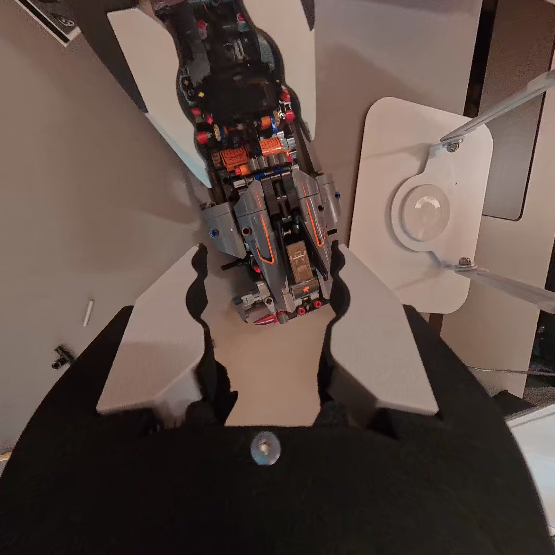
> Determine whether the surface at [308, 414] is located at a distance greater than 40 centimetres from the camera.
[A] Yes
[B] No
[B] No
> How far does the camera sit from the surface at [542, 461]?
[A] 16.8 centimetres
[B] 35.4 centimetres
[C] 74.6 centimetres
[A] 16.8 centimetres
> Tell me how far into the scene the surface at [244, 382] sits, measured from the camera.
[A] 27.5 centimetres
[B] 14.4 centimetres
[A] 27.5 centimetres
